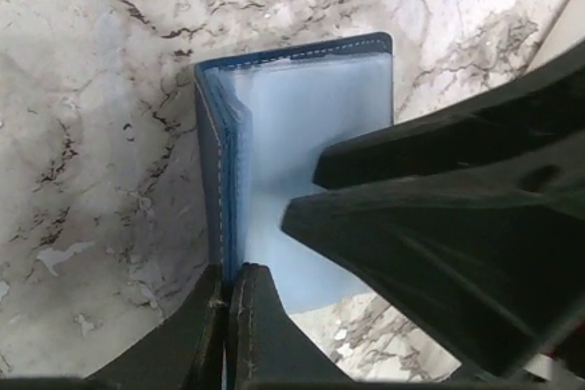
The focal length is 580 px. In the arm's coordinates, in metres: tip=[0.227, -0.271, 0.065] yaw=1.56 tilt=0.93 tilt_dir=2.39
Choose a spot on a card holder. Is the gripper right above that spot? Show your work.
Card holder: pixel (290, 99)
Going straight down, the gripper lands at: (124, 233)
Error right in the picture ≈ 0.052 m
Error up in the picture ≈ 0.043 m
Picture right, in the arm's axes = (cos(yaw), sin(yaw)) = (cos(1.56), sin(1.56)) = (0.011, 1.000)
Picture up, in the arm's axes = (-sin(yaw), cos(yaw)) = (-1.000, 0.011)
Move = error right × picture right + error up × picture up = 0.052 × (0.011, 1.000) + 0.043 × (-1.000, 0.011) = (-0.042, 0.052) m
New position = tip + move = (0.227, -0.271) + (-0.042, 0.052) = (0.185, -0.219) m
Length of the move = √((-0.042)² + 0.052²) = 0.067 m
Lined up (within 0.02 m)? 0.067 ≥ 0.02, so no
